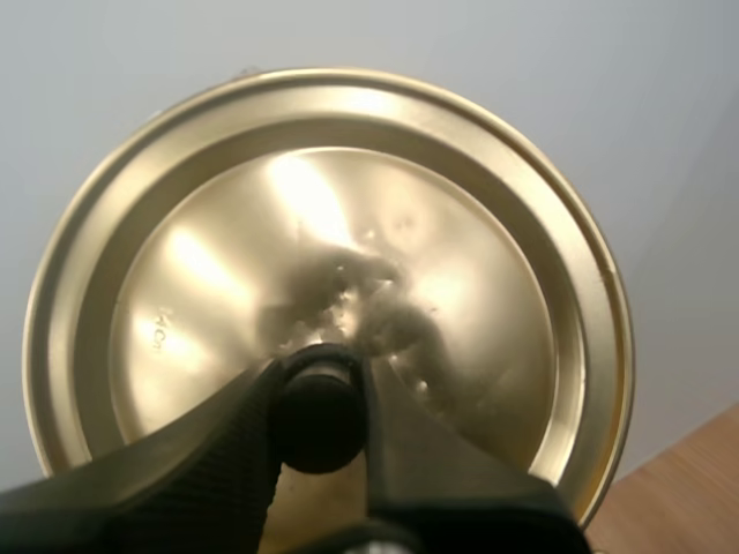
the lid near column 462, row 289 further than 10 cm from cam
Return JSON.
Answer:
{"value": true}
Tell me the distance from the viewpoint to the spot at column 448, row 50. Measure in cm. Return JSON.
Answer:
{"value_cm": 33.2}
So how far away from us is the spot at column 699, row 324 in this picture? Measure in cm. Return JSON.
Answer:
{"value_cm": 50.9}
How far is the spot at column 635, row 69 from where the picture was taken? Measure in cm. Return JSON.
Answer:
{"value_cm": 37.7}
